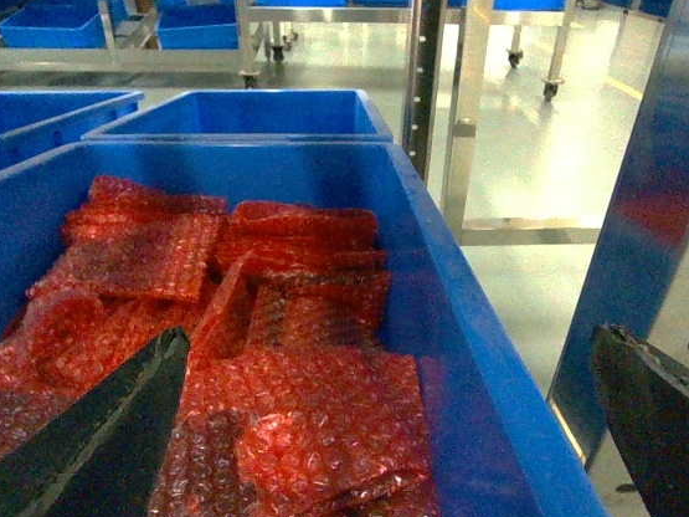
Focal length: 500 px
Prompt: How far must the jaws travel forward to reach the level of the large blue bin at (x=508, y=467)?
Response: About 0.018 m along the axis.

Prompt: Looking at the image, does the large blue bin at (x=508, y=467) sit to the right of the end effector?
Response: Yes

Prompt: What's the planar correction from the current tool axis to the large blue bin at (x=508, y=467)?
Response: Shift 0.041 m to the right and 0.065 m down.

